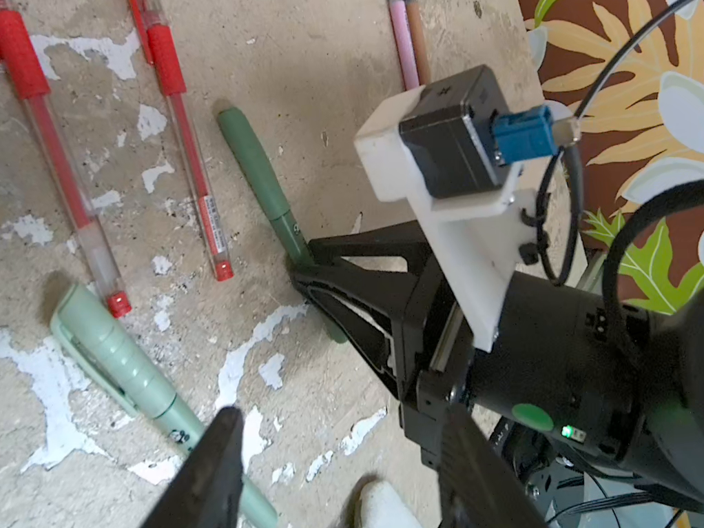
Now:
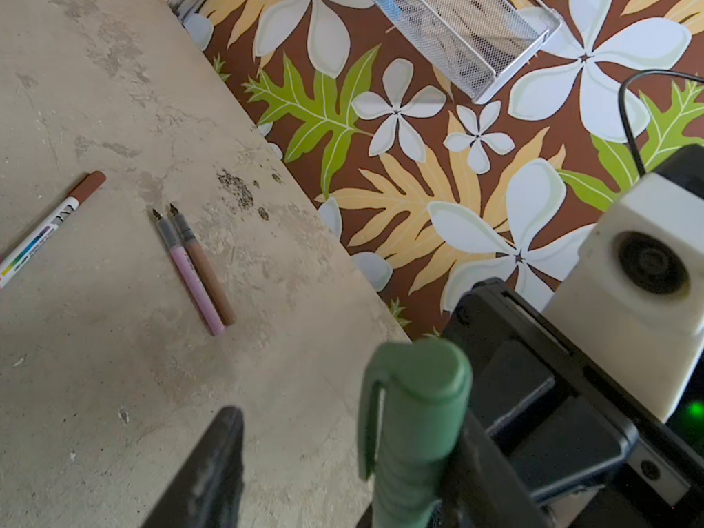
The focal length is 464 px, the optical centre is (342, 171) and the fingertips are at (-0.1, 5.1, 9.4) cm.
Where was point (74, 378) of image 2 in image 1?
[291, 81]
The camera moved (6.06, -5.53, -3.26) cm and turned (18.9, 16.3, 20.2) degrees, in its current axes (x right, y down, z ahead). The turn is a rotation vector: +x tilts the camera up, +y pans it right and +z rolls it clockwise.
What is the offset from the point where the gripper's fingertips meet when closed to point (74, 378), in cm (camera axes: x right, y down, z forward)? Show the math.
In image 1: (291, 81)
Lens distortion: small, but non-square pixels can throw off triangulation
Depth ≈ 28.5 cm
Right of the camera ≈ -16.5 cm
Down from the camera ≈ 11.9 cm
From the fingertips = (right, down, depth) − fingertips = (-16.5, 11.9, 28.5) − (-0.1, 5.1, 9.4) = (-16.4, 6.8, 19.1) cm
Between the fingers? no
